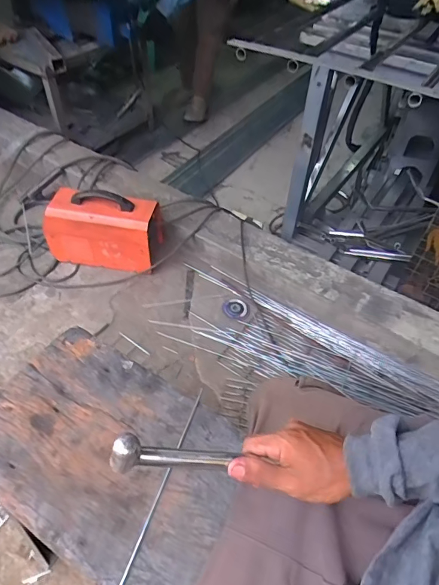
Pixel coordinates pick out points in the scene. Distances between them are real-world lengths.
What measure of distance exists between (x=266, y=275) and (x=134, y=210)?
43.4 cm

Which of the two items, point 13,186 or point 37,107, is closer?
point 13,186

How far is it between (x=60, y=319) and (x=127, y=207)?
38.0 cm

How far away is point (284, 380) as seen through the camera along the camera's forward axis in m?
0.67

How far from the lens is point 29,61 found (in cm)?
174.3

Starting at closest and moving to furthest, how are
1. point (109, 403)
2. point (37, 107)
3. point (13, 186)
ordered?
point (109, 403), point (13, 186), point (37, 107)

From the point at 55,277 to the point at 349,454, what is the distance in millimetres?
1133

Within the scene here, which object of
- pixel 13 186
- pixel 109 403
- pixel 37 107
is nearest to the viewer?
pixel 109 403

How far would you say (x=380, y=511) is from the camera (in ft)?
1.42

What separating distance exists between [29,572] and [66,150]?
4.421ft

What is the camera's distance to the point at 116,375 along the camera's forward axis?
63.2cm

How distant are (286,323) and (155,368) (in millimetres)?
399

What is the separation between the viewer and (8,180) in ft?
5.24

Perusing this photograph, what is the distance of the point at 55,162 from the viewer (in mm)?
1544

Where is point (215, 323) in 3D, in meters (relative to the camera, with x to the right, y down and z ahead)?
(-0.011, 0.091, 1.182)

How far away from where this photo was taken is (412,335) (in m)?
1.05

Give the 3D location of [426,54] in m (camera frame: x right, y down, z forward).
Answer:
(0.485, -0.557, 0.953)

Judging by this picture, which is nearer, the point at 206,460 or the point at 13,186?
the point at 206,460

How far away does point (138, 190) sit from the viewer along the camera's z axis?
4.568 feet

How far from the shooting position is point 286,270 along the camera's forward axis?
118.8 centimetres

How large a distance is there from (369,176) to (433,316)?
1160 mm

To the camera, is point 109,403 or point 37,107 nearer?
point 109,403

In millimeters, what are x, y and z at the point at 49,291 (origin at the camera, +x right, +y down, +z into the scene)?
(-527, -3, 1260)
